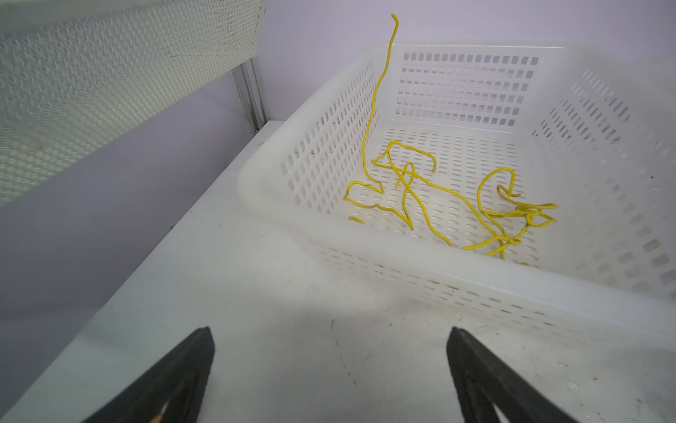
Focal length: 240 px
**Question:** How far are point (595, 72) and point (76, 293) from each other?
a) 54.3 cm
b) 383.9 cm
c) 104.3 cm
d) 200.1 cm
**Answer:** a

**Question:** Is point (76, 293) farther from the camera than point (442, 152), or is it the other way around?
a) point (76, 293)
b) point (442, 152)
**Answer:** b

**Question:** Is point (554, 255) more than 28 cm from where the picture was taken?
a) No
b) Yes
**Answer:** a

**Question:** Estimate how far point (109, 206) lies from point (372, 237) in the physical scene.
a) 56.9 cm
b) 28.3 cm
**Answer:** b

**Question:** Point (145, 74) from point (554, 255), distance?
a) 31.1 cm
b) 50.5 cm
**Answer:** a

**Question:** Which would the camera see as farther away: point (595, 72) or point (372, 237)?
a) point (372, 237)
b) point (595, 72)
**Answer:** b

